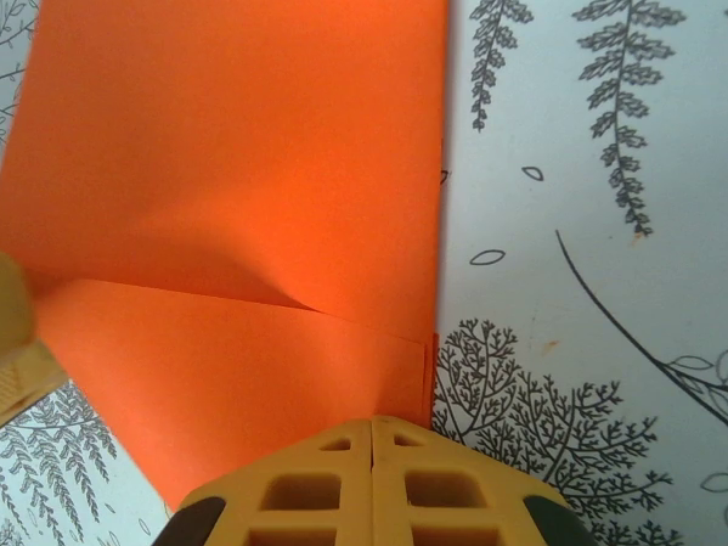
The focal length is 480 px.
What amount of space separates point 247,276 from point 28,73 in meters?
0.095

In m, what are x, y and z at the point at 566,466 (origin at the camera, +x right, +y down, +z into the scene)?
(0.033, 0.031, 0.076)

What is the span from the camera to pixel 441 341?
0.084 m

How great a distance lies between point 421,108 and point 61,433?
0.169 meters

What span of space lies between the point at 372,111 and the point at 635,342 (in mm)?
55

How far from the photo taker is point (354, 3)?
7.9 cm

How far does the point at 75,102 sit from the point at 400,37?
0.095 meters

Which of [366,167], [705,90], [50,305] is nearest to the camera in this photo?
[705,90]

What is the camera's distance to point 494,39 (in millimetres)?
71

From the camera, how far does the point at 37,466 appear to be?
18.4cm

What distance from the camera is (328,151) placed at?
0.087 m

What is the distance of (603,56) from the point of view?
64 millimetres

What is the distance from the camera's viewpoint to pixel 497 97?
72 millimetres

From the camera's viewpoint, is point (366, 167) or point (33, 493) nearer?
point (366, 167)

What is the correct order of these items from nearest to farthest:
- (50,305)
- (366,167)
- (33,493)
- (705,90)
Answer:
(705,90), (366,167), (50,305), (33,493)

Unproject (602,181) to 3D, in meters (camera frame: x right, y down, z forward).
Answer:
(0.034, -0.013, 0.066)

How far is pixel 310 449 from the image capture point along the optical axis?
0.078 meters

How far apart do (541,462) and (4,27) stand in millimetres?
183

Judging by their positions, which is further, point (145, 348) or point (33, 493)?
point (33, 493)

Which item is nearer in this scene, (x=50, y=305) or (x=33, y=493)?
(x=50, y=305)

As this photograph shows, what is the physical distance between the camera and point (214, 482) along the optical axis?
6.9 cm

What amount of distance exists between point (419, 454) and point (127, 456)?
0.367 ft

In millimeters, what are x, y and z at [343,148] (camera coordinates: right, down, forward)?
(-4, -22, 85)
